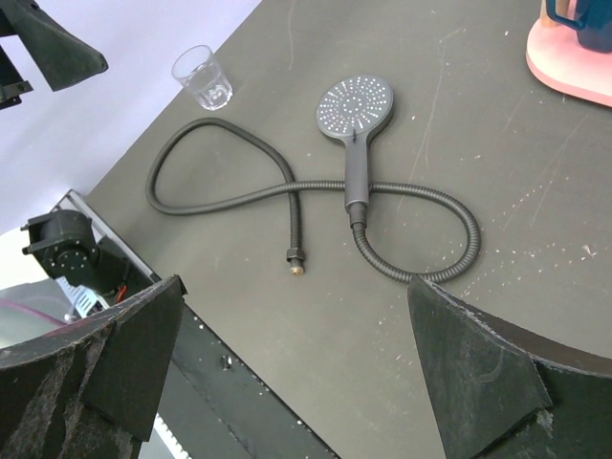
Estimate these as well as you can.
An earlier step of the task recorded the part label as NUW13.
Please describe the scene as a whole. A shower head and its coiled hose lie on a scuffed surface, with a clear drinking glass nearby. Part of a tray holding a dark blue item appears at the upper right. Dark gripper jaws enter from the bottom, and other mechanical equipment is visible on the left.
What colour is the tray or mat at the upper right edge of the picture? Pink
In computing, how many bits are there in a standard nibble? Four bits
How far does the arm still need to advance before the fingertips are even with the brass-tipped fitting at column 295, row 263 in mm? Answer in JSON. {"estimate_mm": 196}
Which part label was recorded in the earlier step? NUW13
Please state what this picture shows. The picture shows a handheld shower head with a flexible hose lying on a flat surface, viewed past the dark jaws of a gripper.
